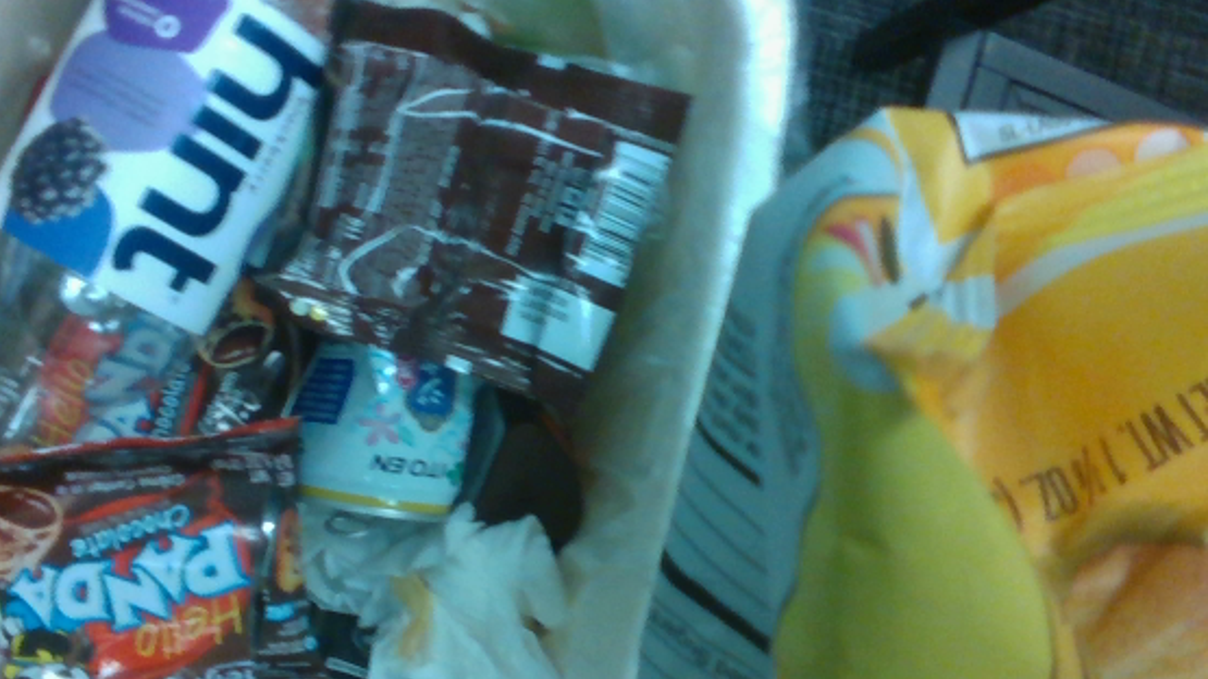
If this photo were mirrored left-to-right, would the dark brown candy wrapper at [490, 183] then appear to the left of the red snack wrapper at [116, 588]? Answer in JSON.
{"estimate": "yes"}

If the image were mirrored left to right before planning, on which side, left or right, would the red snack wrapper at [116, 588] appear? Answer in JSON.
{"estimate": "right"}

